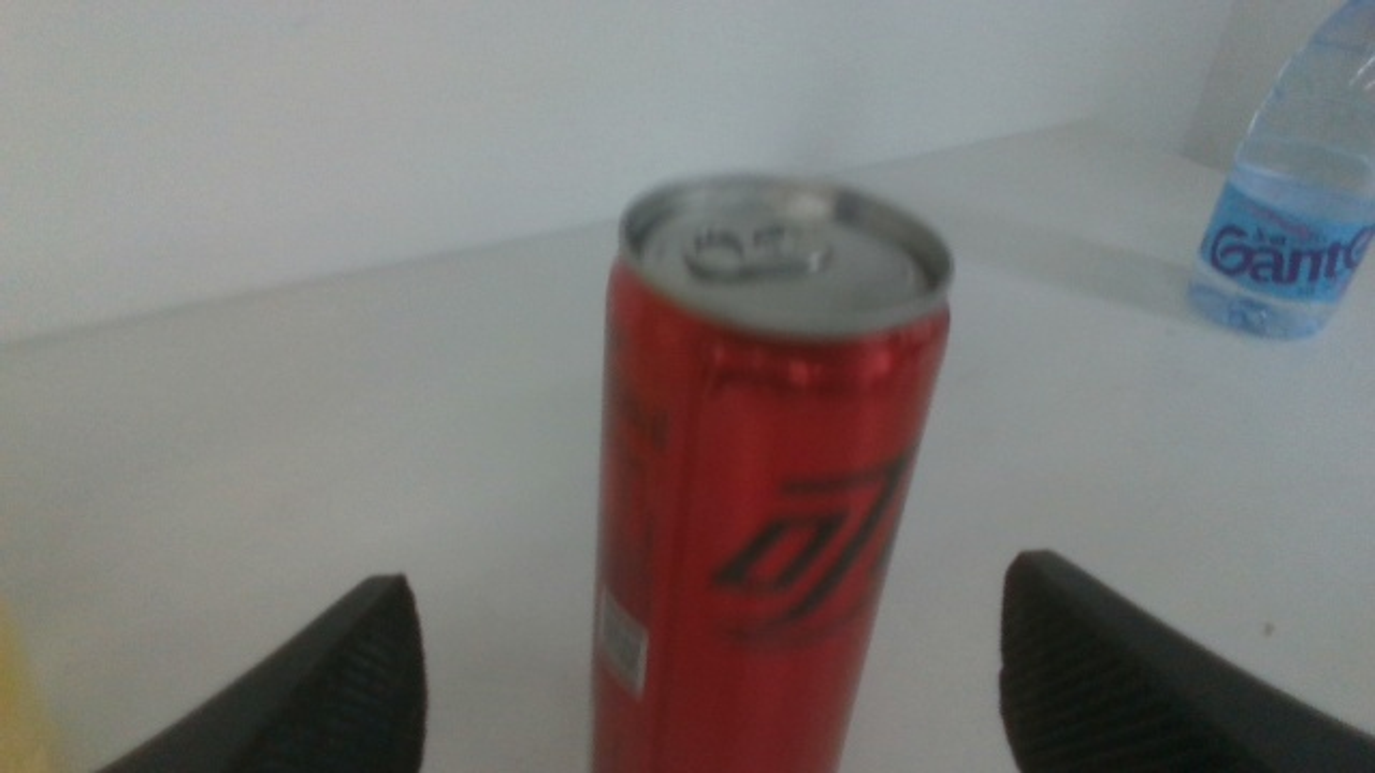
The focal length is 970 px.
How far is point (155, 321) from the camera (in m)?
0.40
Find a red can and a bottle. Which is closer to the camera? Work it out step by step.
Red can: pixel (737, 598), depth: about 18.5 cm
Bottle: pixel (1292, 228), depth: about 40.2 cm
Compare the depths: 18.5 < 40.2
Closer: red can
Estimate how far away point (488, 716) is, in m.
0.25
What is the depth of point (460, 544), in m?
0.31
